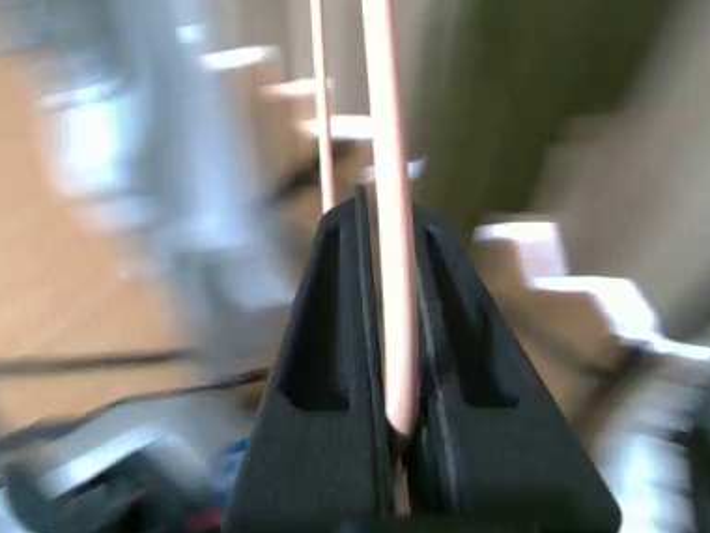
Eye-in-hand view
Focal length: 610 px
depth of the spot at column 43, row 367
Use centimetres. 117.0
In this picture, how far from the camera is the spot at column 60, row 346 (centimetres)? 118.5
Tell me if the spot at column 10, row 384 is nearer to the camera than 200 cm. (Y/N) Y
